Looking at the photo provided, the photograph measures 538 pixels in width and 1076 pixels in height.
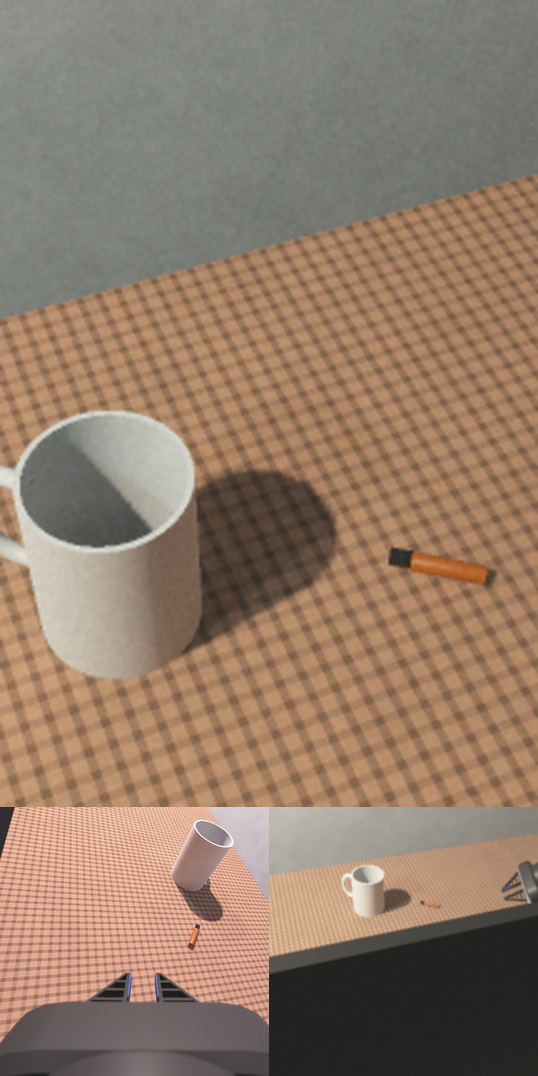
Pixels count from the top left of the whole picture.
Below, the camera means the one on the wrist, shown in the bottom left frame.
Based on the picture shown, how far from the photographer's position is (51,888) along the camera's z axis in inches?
12.67

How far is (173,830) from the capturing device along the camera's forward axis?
53.3cm

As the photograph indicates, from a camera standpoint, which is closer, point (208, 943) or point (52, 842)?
point (208, 943)

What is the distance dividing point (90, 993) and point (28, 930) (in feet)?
0.424

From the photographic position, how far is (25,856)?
345 mm

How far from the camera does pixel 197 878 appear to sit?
381mm

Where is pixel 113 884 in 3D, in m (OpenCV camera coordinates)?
(-0.040, -0.112, 0.362)

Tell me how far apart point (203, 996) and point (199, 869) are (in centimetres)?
24.6

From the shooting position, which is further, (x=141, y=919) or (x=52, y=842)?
(x=52, y=842)

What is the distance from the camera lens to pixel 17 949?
0.257 metres

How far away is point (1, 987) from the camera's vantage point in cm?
23.0

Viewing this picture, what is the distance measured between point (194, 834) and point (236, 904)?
19.7cm

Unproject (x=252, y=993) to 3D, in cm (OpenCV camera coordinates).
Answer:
(20.9, 9.2, 30.9)

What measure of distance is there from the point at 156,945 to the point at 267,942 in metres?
0.266

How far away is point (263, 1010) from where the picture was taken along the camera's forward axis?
0.298m

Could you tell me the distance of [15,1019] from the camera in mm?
217
